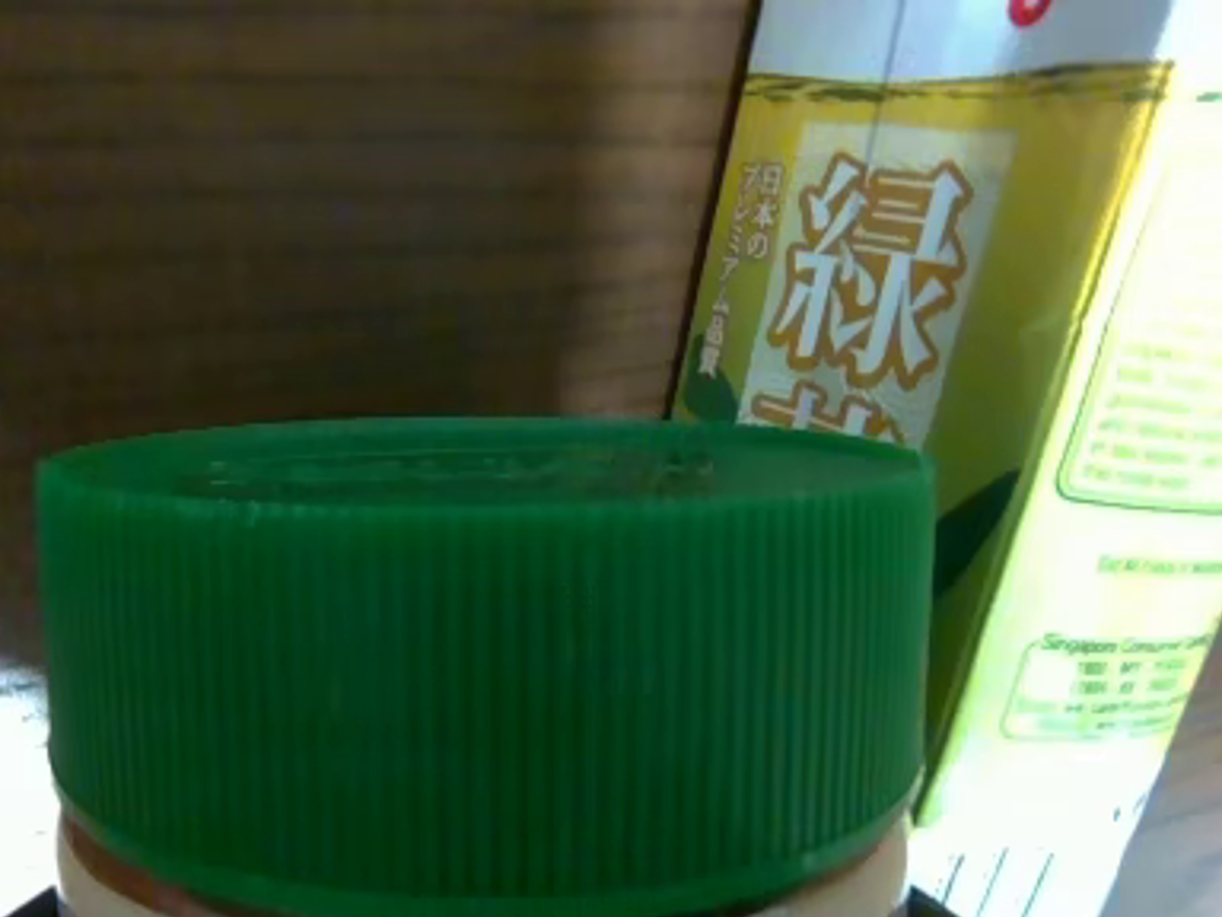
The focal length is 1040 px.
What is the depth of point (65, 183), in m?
0.096
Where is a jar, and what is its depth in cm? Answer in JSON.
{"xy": [485, 733], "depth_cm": 5.8}
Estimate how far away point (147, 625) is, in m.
0.062
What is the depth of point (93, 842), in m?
0.070
